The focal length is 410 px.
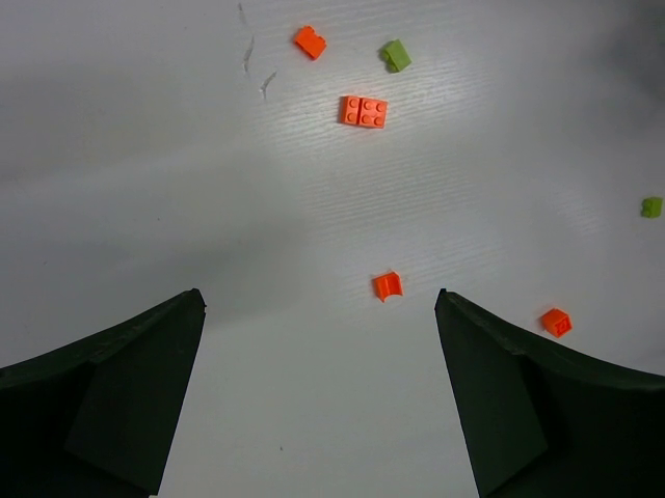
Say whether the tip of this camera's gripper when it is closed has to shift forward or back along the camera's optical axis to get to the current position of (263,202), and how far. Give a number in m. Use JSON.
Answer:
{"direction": "forward", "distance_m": 0.102}

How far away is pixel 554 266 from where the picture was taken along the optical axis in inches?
12.93

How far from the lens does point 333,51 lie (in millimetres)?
236

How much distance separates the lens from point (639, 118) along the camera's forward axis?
1.012 ft

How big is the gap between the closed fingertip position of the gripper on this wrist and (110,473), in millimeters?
80

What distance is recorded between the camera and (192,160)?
23.3 cm

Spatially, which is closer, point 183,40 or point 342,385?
point 183,40

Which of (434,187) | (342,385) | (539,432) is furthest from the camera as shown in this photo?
(342,385)

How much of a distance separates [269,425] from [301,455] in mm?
41

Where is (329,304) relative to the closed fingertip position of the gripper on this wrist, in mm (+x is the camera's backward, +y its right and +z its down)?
(-135, 2, 20)

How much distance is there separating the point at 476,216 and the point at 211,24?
0.209 meters

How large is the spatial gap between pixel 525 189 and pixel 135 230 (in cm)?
26.6

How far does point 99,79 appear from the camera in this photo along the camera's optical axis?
0.687ft

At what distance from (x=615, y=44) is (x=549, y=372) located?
1.024 ft

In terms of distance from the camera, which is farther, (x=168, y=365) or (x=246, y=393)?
(x=246, y=393)

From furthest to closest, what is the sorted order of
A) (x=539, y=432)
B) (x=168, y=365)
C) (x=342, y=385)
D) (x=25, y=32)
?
(x=342, y=385) > (x=25, y=32) > (x=168, y=365) > (x=539, y=432)

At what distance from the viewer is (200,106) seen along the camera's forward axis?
0.226 meters

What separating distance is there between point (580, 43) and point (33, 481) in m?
0.352

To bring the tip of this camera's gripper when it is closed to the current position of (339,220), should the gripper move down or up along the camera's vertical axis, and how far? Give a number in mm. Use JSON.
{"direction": "up", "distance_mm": 38}

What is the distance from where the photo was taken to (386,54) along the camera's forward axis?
0.242m

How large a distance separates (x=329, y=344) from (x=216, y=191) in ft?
0.437

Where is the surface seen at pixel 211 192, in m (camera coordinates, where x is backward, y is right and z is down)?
(-0.241, -0.074, -0.034)

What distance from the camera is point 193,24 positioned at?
0.213m

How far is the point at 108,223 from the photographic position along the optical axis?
23.0 centimetres

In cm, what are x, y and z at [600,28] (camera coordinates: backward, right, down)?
(-27.7, 18.1, -15.2)

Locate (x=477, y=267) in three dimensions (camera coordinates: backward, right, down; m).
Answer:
(-0.308, 0.107, 0.013)

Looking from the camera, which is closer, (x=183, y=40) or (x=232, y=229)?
(x=183, y=40)
